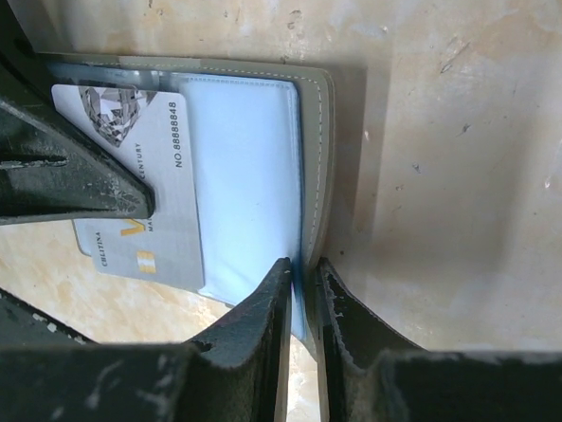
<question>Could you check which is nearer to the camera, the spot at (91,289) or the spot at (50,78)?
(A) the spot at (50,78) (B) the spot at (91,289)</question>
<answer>A</answer>
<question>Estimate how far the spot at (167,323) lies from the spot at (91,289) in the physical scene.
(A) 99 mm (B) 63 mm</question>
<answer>B</answer>
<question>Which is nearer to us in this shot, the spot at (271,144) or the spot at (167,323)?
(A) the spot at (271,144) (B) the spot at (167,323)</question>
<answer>A</answer>
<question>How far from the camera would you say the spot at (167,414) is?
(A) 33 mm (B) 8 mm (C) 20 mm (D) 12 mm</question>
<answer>A</answer>
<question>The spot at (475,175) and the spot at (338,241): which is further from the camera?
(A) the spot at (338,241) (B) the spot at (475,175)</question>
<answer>A</answer>
